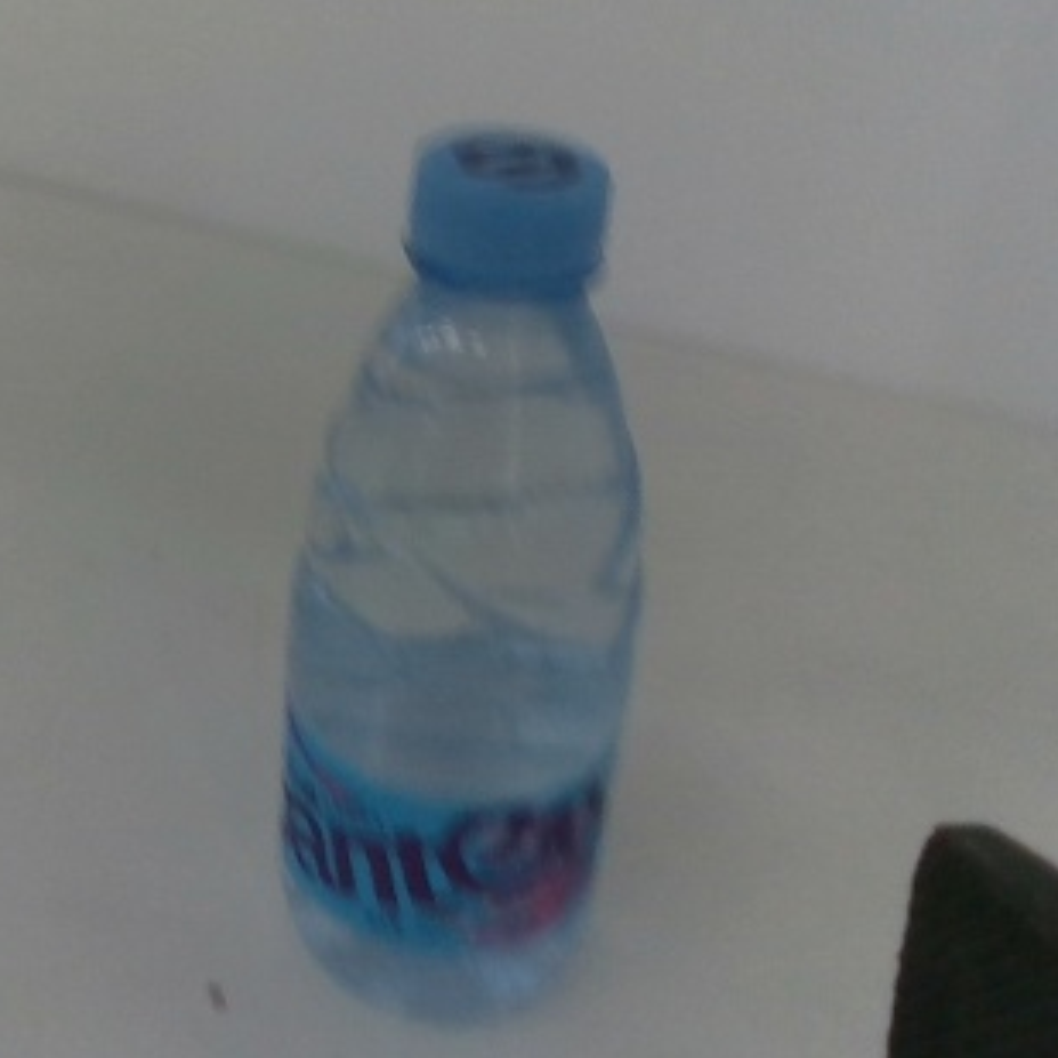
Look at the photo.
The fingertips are 15.0 cm off the table.
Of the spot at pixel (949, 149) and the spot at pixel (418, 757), the spot at pixel (949, 149) is higher.
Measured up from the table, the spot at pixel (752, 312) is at 2.6 cm.
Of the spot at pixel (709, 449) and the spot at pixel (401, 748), the spot at pixel (401, 748) is higher.
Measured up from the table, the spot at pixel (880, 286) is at 4.6 cm.
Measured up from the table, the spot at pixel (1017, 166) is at 9.4 cm.
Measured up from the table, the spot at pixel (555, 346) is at 13.6 cm.
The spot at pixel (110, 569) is 0.0 cm above the table.
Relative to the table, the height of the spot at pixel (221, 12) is 9.1 cm.
